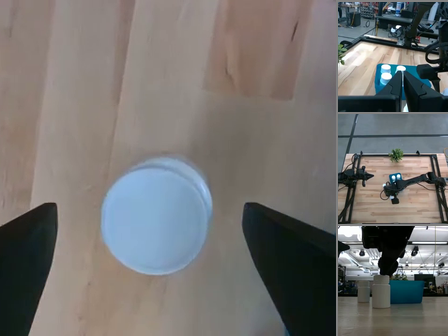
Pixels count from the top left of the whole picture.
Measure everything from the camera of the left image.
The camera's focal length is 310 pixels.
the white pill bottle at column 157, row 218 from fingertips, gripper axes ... left 0.1 cm, up 0.6 cm, back 0.9 cm
